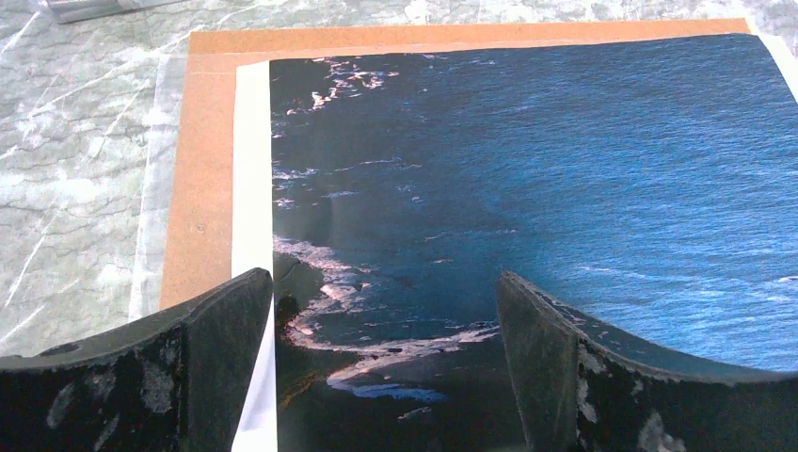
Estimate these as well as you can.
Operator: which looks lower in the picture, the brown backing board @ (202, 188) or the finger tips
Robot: The finger tips are lower in the picture.
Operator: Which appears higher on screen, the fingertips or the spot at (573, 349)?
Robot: In the 2D image, the fingertips appear higher than the spot at (573, 349).
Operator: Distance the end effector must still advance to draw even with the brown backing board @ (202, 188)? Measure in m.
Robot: Approximately 0.050 m.
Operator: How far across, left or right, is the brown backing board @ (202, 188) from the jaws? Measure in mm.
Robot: From here, 84 mm to the left.
